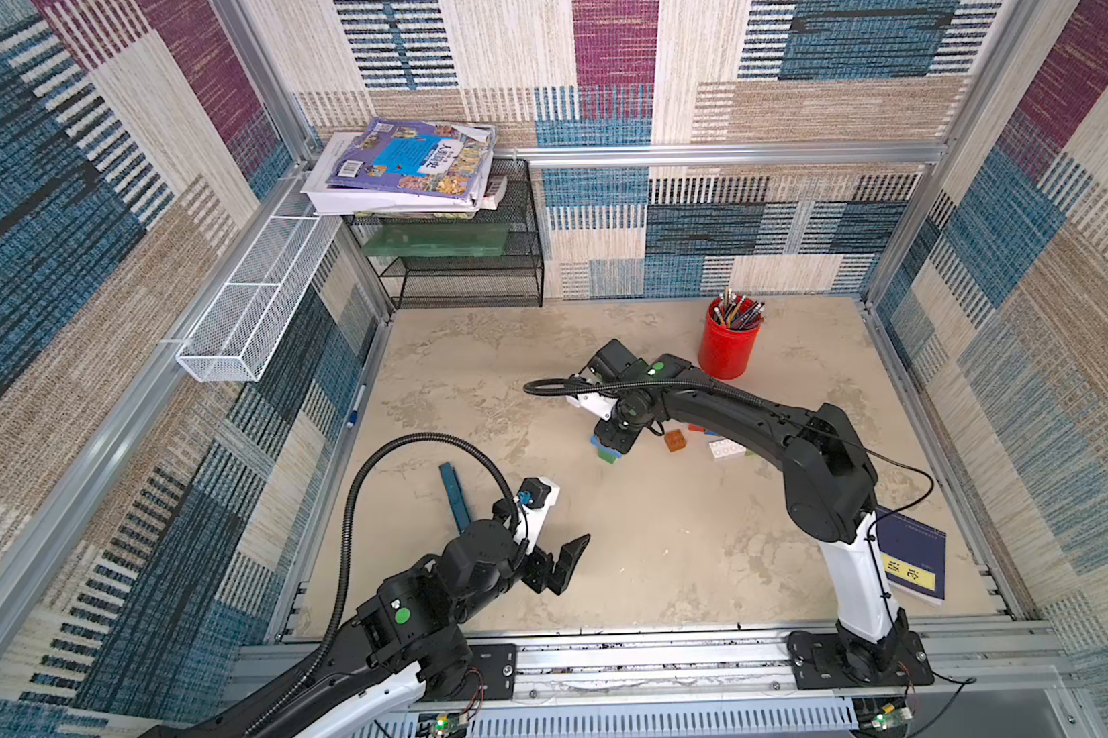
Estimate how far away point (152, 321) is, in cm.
63.8
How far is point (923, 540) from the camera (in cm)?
86.6
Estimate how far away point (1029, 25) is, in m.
0.787
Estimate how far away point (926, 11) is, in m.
0.796
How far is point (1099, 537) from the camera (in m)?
0.701
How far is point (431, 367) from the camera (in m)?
1.136
